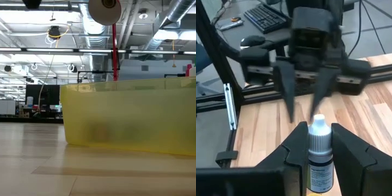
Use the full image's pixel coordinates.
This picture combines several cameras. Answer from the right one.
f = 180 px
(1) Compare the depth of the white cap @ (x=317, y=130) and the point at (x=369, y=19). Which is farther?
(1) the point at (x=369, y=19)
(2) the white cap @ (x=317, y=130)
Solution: 1
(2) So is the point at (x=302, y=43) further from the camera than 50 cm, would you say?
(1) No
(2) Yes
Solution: 1
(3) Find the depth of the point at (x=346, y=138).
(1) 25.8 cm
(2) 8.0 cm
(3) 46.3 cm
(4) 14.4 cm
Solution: 2
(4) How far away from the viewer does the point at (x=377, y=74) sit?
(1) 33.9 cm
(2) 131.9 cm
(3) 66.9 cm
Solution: 3
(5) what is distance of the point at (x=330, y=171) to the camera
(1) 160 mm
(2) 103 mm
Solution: 2
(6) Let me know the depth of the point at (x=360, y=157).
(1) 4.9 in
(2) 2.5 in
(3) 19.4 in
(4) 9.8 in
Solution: 2
